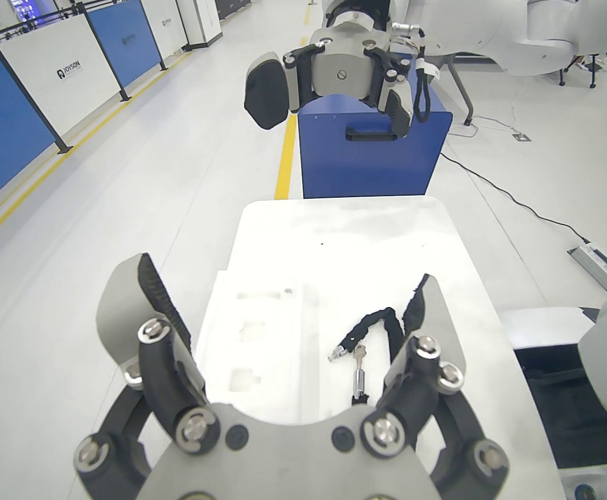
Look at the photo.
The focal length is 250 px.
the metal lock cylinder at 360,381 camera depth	17.0 inches
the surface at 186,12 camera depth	171.8 inches
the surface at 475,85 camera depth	114.1 inches
